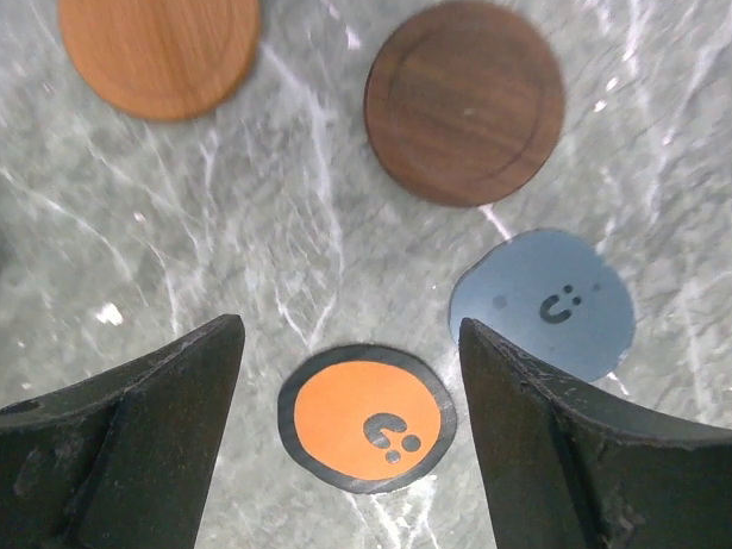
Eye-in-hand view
**Question:** Distance of the surface at column 477, row 404 from the lens? In cm, please.
**Answer:** 11.9 cm.

**Question:** Can you estimate how far the surface at column 640, row 87 is from the surface at column 468, row 38? In cm, please.
**Answer:** 8.3 cm.

**Question:** If I'm looking through this camera, how far away is the surface at column 468, row 38? In cm, please.
**Answer:** 20.4 cm.

